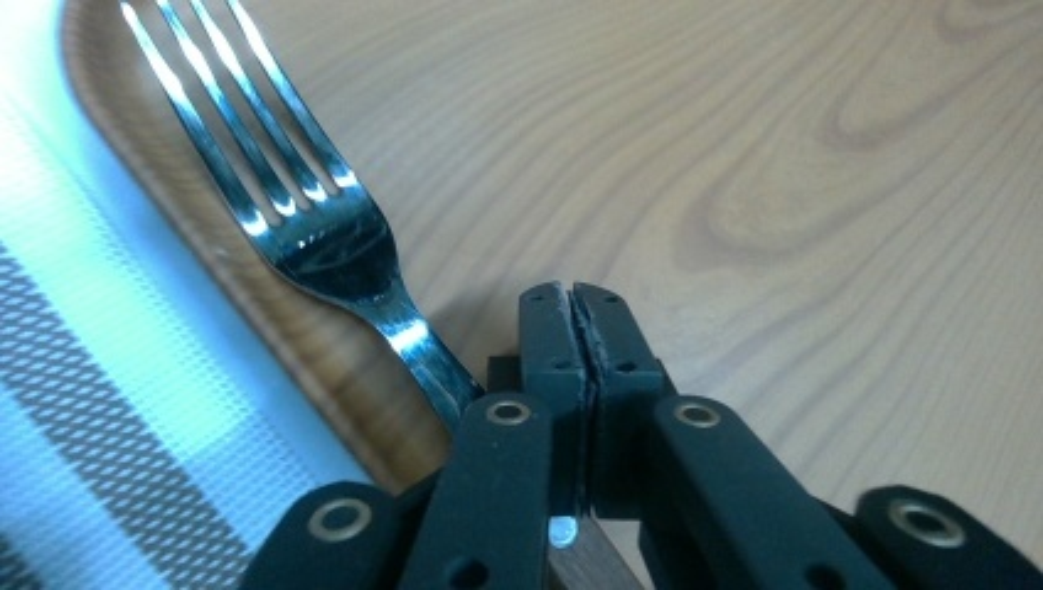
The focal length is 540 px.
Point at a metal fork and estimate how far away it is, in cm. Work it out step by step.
Pixel: (328, 247)
Edges: (250, 240), (350, 173)
Apparent size = sqrt((350 - 250)^2 + (240 - 173)^2) = 120 px
Real size: about 2.4 cm
Distance from the camera = focal length * real size / apparent size = 540 * 2.4 / 120 = 10.8 cm
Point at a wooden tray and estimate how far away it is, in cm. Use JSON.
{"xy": [751, 161], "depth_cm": 15.8}
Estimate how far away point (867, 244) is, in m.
0.166
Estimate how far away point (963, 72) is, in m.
0.214
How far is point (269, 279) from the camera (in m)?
0.101
